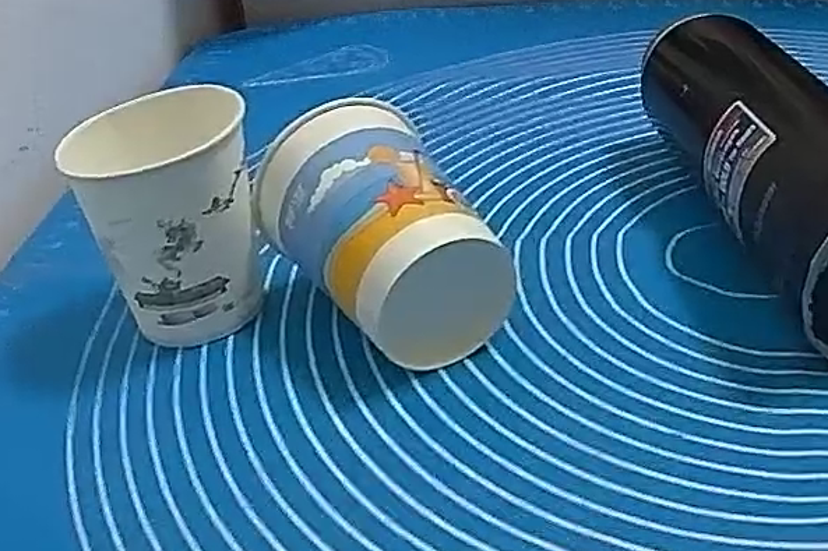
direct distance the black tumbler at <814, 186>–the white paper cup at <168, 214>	20.8 cm.
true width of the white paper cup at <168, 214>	5.7 cm.
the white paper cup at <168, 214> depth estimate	32.9 cm.
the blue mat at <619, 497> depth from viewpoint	28.8 cm.
